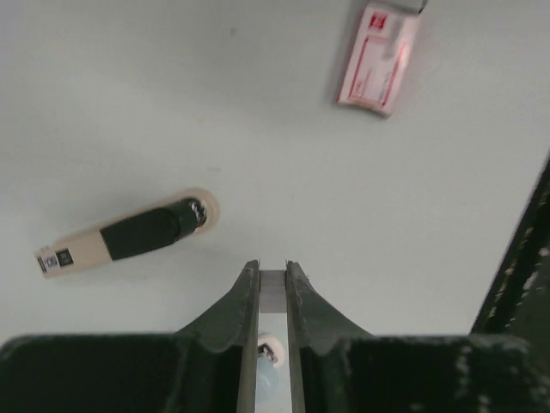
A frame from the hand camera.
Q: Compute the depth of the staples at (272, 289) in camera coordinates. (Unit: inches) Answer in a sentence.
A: Relative to the camera, the staples at (272, 289) sits at a depth of 5.2 in.
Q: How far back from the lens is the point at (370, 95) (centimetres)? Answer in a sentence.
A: From the lens, the point at (370, 95) is about 23.0 cm away.
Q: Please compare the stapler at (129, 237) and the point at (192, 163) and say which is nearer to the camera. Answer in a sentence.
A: The stapler at (129, 237) and the point at (192, 163) differ in depth, and the closer of them is the stapler at (129, 237).
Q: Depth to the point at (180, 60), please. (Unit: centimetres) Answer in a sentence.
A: The camera sees the point at (180, 60) at a depth of 25.3 cm.
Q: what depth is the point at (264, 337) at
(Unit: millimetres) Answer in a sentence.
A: In this image, the depth of the point at (264, 337) is roughly 288 mm.
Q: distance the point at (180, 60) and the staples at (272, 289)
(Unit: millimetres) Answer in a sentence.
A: The distance separating the point at (180, 60) and the staples at (272, 289) is roughly 201 mm.
